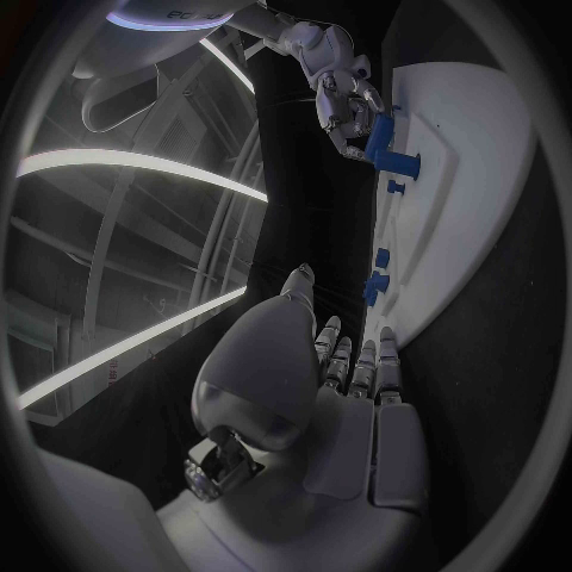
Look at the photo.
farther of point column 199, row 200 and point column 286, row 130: point column 199, row 200
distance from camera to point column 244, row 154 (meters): 2.33
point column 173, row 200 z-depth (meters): 1.90
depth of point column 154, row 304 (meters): 2.04
